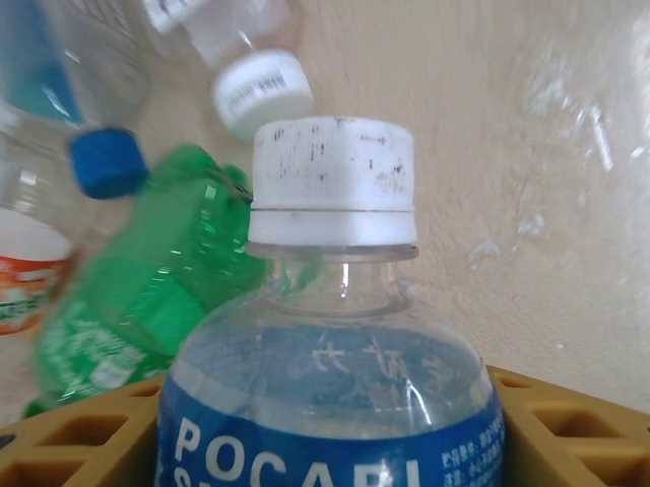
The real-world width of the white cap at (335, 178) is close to 3.1 cm.
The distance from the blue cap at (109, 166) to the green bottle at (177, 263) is 6.2 cm.
